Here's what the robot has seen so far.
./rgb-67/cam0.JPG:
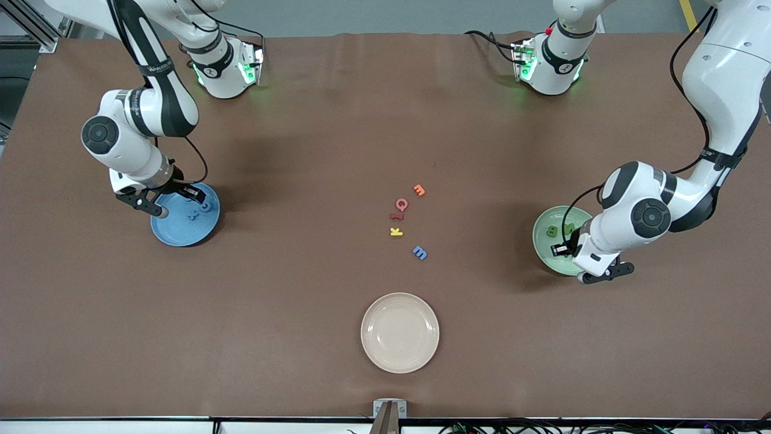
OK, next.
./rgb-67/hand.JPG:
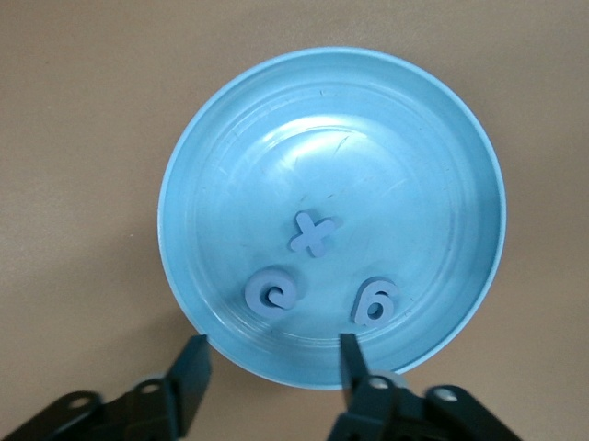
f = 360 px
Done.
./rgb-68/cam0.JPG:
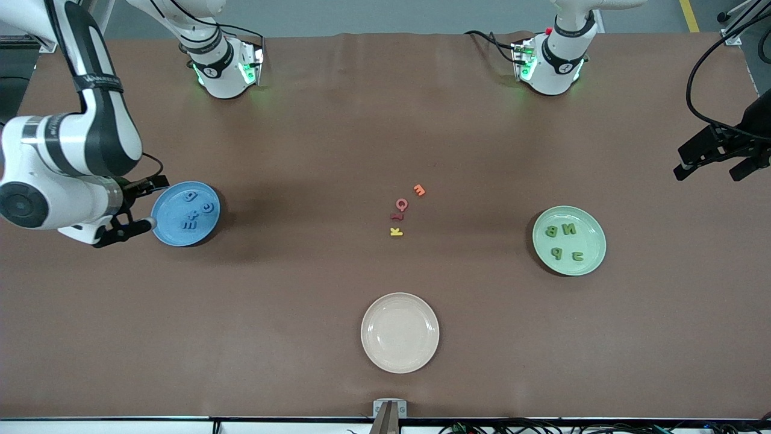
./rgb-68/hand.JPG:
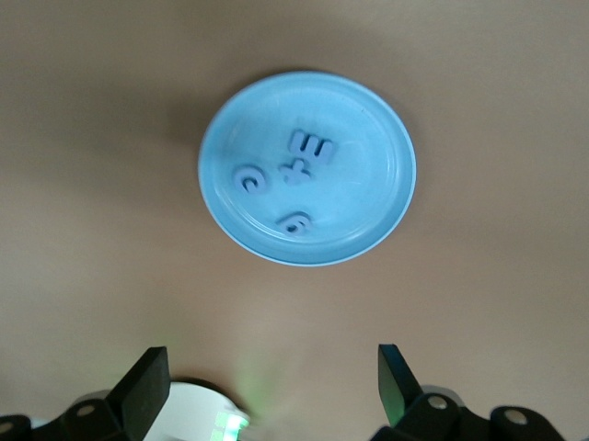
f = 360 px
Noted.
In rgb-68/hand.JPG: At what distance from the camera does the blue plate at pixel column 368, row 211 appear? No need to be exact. 355 millimetres
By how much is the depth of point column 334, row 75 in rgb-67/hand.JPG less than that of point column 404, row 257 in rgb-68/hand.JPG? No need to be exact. 206 millimetres
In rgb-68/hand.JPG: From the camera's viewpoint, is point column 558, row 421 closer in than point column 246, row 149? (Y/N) N
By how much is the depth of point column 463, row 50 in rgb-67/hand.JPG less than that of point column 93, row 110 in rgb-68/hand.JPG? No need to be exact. 114 millimetres
